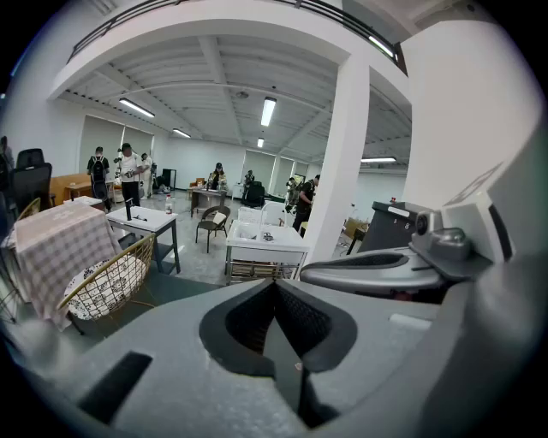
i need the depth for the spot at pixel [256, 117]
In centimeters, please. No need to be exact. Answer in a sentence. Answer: Along the camera's viewing axis, the spot at pixel [256, 117] is 301cm out.
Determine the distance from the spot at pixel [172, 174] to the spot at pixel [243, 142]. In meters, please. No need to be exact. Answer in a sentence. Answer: The direct distance between the spot at pixel [172, 174] and the spot at pixel [243, 142] works out to 3.53m.
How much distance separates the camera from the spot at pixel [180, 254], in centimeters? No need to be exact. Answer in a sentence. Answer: Looking through the camera, the spot at pixel [180, 254] is about 168cm away.
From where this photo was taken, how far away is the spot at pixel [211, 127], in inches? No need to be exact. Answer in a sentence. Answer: The distance from the camera to the spot at pixel [211, 127] is 153in.
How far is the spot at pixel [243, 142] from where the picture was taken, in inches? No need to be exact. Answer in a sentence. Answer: The estimated depth of the spot at pixel [243, 142] from the camera is 189in.
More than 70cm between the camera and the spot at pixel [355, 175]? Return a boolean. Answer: True
